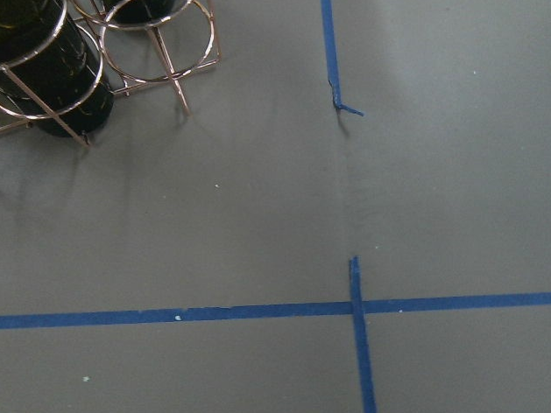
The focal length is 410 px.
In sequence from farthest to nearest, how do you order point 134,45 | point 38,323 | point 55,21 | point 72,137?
point 134,45 → point 72,137 → point 38,323 → point 55,21

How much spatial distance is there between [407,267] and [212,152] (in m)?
0.19

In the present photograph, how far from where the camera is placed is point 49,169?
1.124 feet

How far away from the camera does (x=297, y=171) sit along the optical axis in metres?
0.35

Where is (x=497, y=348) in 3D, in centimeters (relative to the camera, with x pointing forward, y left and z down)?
(30.9, -16.9, 10.9)

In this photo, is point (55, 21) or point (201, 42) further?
point (201, 42)

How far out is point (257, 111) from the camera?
36.3cm

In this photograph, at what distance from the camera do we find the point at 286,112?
0.36 meters

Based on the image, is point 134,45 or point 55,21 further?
point 134,45

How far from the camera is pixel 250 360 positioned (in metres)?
0.30

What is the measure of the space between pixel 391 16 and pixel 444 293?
26.6 cm

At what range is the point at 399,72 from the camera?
1.241ft

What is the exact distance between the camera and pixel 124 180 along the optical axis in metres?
0.34

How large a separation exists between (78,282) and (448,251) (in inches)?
11.58

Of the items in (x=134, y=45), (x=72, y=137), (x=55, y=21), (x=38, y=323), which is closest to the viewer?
(x=55, y=21)

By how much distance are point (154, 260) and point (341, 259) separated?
0.486ft

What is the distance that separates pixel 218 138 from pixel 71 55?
125 millimetres

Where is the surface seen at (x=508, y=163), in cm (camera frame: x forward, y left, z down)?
(35.4, -20.3, -3.8)

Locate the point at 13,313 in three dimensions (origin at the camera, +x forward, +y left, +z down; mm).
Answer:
(309, 199, 82)

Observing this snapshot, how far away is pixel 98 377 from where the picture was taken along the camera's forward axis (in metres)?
0.30

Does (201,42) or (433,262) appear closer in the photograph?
(433,262)

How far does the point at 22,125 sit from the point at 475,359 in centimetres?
41.7

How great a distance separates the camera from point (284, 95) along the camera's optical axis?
36.8cm
